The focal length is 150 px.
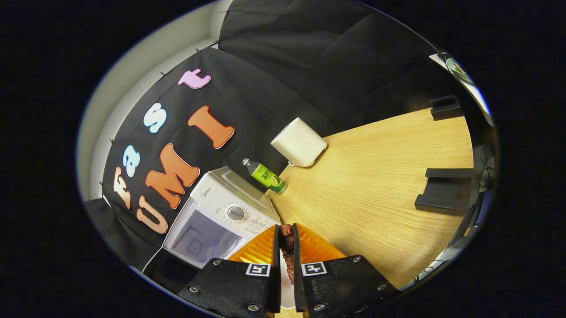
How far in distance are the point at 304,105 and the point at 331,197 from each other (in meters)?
0.747

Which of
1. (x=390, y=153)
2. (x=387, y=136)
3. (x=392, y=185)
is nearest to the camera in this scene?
(x=392, y=185)

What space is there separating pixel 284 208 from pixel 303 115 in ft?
2.165

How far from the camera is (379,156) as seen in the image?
0.238 metres

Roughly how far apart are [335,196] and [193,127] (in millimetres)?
820

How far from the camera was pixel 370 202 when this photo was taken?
7.30 inches

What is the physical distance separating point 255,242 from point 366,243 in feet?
0.477

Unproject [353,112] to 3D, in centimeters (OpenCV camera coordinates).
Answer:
(40.2, -32.7, 69.9)

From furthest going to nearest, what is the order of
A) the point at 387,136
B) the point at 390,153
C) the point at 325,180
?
the point at 325,180 > the point at 387,136 > the point at 390,153

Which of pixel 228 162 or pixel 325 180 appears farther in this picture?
pixel 228 162

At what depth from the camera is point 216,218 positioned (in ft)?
0.971

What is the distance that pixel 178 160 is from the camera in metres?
0.656

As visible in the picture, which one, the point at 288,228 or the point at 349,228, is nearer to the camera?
the point at 288,228

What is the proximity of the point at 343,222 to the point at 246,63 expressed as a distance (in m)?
1.101

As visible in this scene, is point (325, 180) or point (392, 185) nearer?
point (392, 185)

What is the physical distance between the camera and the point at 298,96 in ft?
2.716

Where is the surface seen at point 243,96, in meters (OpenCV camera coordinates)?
(-0.250, -0.460, 0.752)

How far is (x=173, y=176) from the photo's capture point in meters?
0.644

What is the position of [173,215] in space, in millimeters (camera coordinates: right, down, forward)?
(-714, 387, 637)

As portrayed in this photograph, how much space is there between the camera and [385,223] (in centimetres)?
13.4

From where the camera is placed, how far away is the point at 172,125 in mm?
642

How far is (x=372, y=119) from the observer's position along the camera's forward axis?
2.140 ft

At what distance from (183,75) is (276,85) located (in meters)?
0.725
